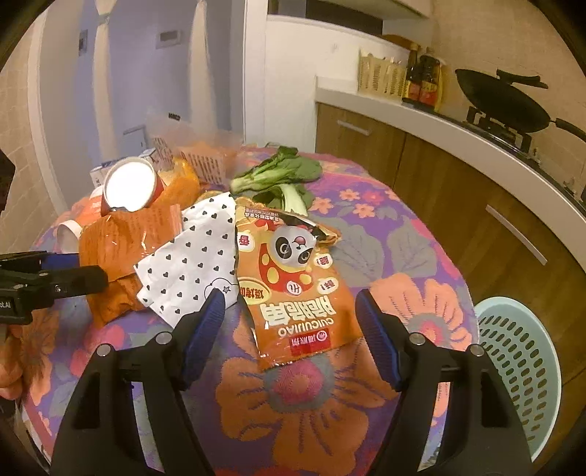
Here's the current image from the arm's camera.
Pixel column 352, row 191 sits 27.7 centimetres from the camera.
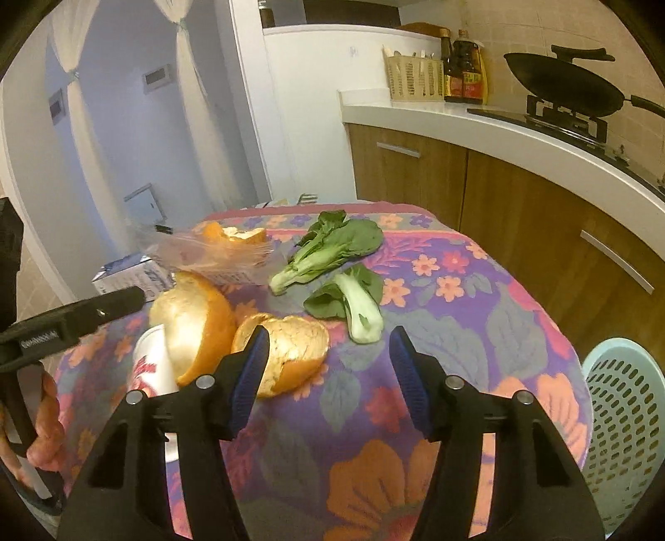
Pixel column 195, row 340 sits 13.8 centimetres from the camera.
